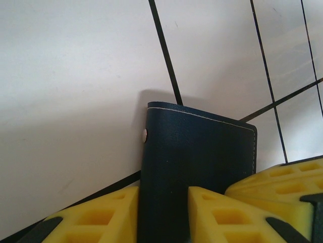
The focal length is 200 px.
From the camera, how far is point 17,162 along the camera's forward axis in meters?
0.07

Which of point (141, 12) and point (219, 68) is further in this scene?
point (219, 68)

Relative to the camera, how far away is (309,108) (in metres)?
0.20

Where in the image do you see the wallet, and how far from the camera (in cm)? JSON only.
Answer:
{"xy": [201, 152], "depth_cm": 9.6}

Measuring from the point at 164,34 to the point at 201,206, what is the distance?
8.5cm

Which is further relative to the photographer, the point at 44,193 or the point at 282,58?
the point at 282,58

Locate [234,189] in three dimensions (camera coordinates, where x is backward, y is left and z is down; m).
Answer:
(-0.098, -0.036, 0.032)

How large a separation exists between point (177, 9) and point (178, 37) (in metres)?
0.02

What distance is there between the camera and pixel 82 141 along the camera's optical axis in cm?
8.1

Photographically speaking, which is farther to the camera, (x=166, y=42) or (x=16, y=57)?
(x=166, y=42)

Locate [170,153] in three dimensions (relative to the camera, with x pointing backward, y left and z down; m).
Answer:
(-0.088, -0.005, 0.014)

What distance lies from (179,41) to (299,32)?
161 millimetres

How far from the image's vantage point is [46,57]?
0.245ft

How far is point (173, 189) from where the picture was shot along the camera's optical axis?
0.09 m

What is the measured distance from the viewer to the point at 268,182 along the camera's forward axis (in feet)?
0.29

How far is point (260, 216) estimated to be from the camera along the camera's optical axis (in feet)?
0.21

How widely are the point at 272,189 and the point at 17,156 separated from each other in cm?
9.9

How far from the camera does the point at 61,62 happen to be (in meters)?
0.08
